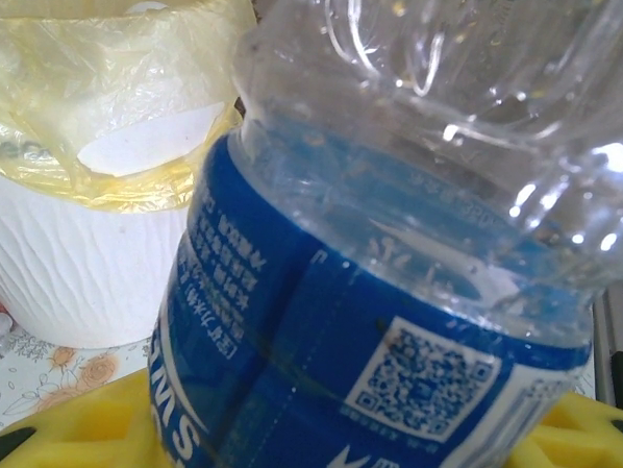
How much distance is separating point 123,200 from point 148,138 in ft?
0.157

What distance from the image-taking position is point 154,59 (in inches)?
8.42

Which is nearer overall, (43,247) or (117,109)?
(117,109)

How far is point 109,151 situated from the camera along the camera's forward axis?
0.238 m

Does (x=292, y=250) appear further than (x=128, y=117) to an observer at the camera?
No

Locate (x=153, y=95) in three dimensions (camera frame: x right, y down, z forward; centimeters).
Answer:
(-8.5, -7.4, 21.6)

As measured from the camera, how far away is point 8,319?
37.7 centimetres

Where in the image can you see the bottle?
[445, 137]

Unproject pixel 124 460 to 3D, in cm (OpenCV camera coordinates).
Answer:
(-3.0, 3.7, 6.6)

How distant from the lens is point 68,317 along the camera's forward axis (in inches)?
13.59

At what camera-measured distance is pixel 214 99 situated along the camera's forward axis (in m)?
0.251

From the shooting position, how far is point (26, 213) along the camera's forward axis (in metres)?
0.257

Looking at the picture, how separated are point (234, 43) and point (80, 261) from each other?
0.191 metres

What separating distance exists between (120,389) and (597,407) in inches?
3.48

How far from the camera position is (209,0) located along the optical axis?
0.242 metres

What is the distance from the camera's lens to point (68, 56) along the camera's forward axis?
0.194m

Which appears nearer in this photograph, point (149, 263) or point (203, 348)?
point (203, 348)

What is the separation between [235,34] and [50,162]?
13.5cm
